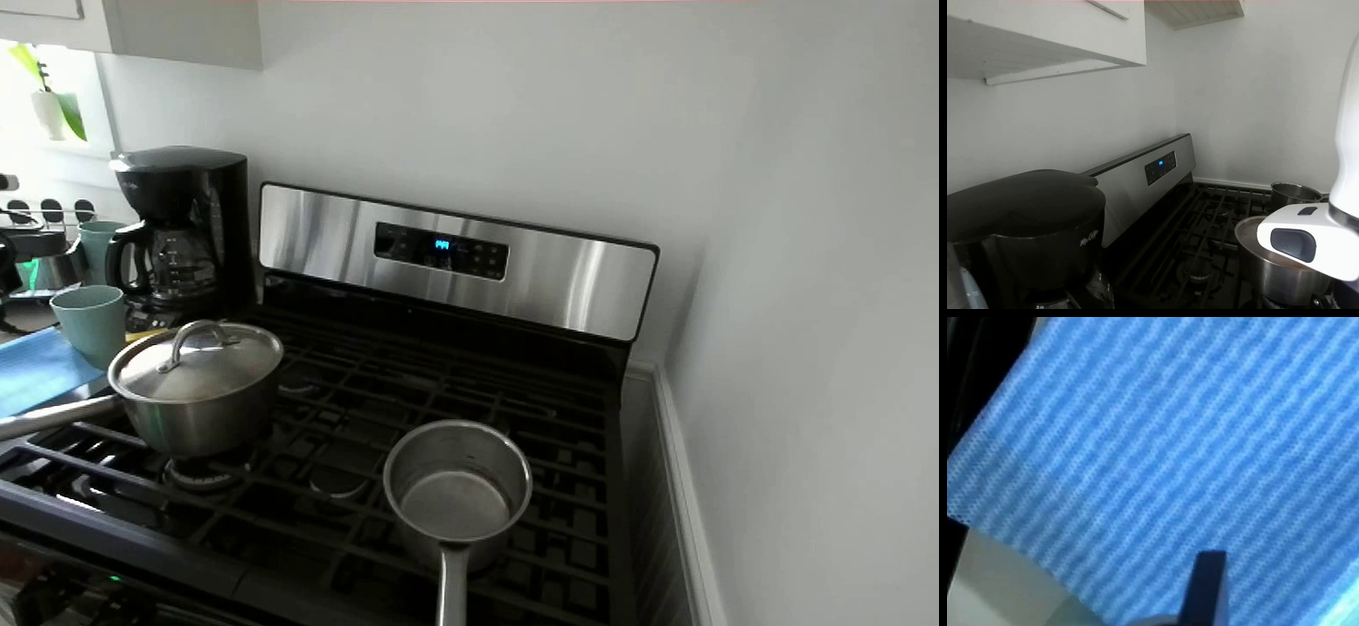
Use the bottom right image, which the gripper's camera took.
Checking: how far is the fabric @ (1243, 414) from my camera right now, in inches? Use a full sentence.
The fabric @ (1243, 414) sits 9 in from the camera.
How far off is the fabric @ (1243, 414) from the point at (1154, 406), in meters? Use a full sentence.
distance from the point at (1154, 406) to the fabric @ (1243, 414) is roughly 0.03 m
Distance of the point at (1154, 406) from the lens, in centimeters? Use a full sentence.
The z-distance from the camera to the point at (1154, 406) is 24 cm.
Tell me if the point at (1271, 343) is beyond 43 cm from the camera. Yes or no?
No.
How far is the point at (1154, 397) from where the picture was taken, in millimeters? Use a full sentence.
From the lens, the point at (1154, 397) is about 237 mm away.
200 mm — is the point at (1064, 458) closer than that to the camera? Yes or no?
No.
